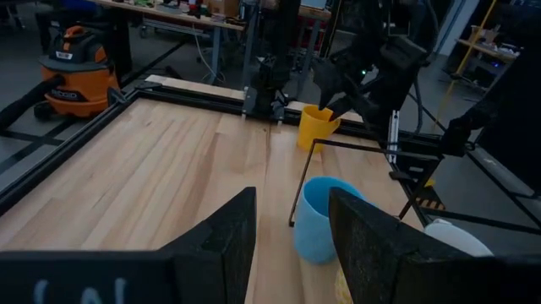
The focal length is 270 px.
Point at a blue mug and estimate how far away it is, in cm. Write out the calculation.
Pixel: (313, 236)
Endpoints: (300, 257), (339, 180)
Span in the image = sqrt((339 - 300)**2 + (257 - 180)**2) = 86 px
Real span ~ 12.9 cm
Distance = focal length * real span / span in the image = 270 * 12.9 / 86 = 40.5 cm
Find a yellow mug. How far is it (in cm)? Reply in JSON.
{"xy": [316, 127], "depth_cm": 68.1}
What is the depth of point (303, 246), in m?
0.396
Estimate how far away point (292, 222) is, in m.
0.496
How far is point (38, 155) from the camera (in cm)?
172.6
